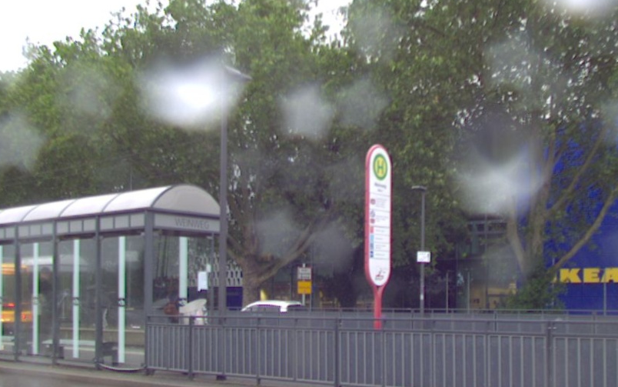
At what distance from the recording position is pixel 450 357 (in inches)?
340

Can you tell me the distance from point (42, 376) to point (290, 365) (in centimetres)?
517

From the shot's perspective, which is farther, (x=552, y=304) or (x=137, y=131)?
(x=137, y=131)

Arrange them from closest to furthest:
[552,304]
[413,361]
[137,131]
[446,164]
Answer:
[413,361] < [446,164] < [552,304] < [137,131]

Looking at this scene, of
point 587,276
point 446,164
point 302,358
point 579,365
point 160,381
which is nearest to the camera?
point 579,365

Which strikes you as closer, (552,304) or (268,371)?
(268,371)

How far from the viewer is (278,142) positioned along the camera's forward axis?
39.9 meters

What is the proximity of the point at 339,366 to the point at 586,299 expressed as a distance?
51.8m

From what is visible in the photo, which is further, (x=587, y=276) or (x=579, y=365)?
(x=587, y=276)

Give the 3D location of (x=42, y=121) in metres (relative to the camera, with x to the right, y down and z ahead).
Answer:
(-14.31, -3.67, 41.72)

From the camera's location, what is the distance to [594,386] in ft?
24.9

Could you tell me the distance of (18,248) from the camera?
18522mm

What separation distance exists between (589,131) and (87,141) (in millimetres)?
25056

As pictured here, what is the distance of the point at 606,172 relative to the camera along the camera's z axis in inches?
1190

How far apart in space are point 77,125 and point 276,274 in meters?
13.7

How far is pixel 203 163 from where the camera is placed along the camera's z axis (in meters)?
40.0

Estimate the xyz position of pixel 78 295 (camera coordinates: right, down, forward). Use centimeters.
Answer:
(-417, 178, 1373)

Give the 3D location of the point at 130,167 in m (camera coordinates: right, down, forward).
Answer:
(-11.37, -1.54, 49.08)

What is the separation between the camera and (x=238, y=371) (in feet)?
35.2

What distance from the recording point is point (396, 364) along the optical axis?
29.9 feet

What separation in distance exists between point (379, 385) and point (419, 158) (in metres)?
22.3

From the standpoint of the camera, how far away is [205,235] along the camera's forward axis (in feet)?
46.8

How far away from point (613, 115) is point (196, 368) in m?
25.9
